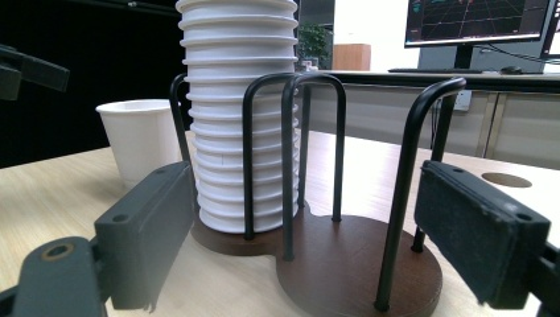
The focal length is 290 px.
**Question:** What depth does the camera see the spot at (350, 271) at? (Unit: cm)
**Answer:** Around 18.1 centimeters.

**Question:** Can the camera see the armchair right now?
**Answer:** Nope.

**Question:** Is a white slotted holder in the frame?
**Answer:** Nope.

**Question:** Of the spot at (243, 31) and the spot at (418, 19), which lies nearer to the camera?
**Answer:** The spot at (243, 31).

